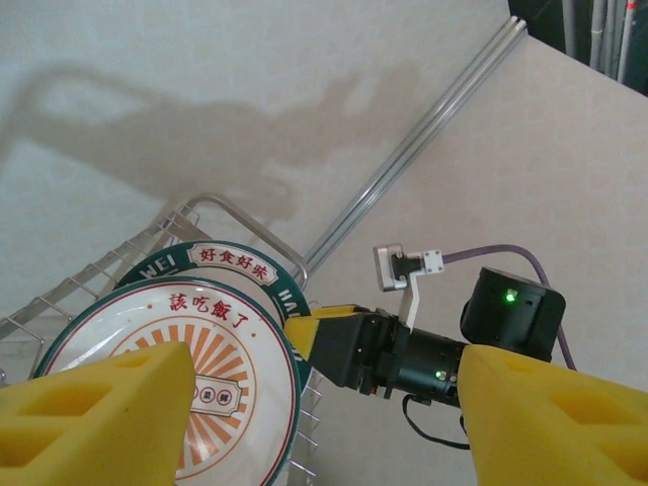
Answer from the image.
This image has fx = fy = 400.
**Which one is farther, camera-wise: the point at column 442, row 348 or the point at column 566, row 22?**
The point at column 566, row 22

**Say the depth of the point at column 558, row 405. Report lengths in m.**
0.069 meters

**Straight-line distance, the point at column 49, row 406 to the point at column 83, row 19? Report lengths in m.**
0.430 meters

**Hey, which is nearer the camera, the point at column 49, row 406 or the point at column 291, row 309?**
The point at column 49, row 406

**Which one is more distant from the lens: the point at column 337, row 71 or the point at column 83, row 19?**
The point at column 337, row 71

